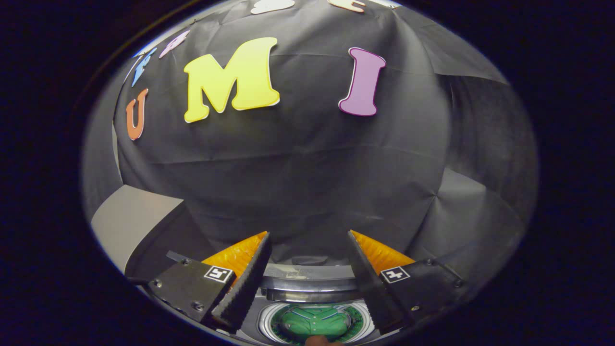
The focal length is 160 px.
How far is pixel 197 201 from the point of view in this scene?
62.2 centimetres

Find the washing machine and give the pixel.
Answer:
(307, 283)

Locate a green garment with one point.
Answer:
[314,323]

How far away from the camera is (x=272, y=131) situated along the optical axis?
478 millimetres

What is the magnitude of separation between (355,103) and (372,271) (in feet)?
1.67

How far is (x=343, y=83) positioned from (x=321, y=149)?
27.4 cm

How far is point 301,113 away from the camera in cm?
45.3

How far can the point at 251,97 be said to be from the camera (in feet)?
1.29

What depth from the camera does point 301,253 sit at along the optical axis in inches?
35.56

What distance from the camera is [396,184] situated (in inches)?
21.99

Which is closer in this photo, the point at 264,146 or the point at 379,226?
the point at 264,146

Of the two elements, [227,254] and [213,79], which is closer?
[227,254]

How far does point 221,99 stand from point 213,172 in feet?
1.09

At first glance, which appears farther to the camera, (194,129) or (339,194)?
(339,194)

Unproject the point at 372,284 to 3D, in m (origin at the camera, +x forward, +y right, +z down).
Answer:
(0.063, 0.036, 0.074)

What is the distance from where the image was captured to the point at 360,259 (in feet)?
0.32

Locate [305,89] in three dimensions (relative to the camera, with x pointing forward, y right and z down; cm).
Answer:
(40.5, -1.9, -30.3)

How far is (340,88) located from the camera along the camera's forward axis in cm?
41.1

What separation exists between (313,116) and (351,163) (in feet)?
0.80
